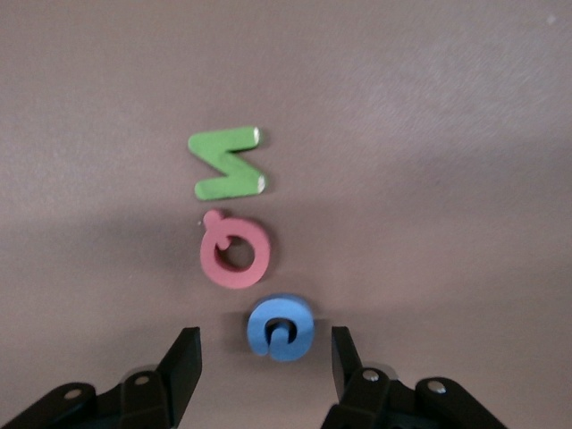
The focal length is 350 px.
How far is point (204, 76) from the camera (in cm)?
15.5
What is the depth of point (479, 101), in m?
0.148
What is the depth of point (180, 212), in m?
0.164
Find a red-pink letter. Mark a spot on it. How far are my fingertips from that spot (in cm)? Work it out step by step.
Where the fingertips would meet: at (265, 341), depth ≈ 16.4 cm
Red-pink letter: at (221, 228), depth ≈ 15.5 cm
Forward = object depth - fingertip depth = 15.5 - 16.4 = -0.9 cm
Right of the fingertips ≈ -1.9 cm
Down from the fingertips ≈ -5.4 cm
Straight-line distance = √(forward² + right² + down²) = √((-0.9)² + (-1.9)² + (-5.4)²) = 5.8 cm
